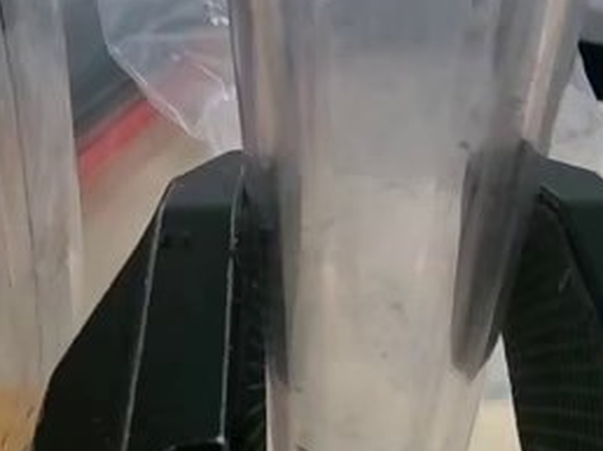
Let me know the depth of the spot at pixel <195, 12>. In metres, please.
0.435 metres or so.
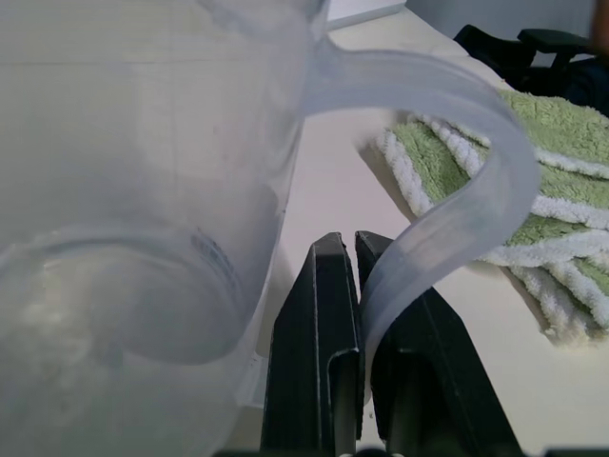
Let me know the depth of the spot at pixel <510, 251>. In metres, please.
0.152 metres or so.
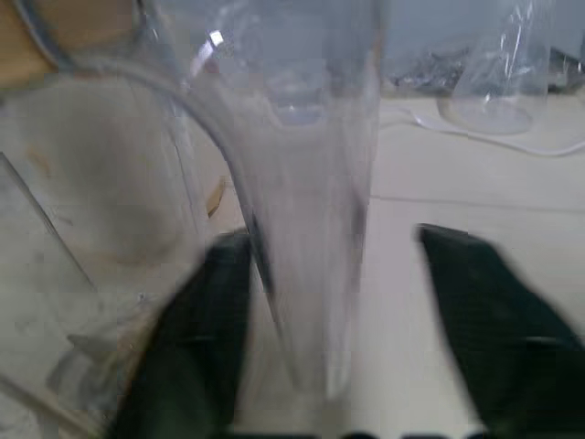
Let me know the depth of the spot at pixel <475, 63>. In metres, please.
0.407 metres or so.
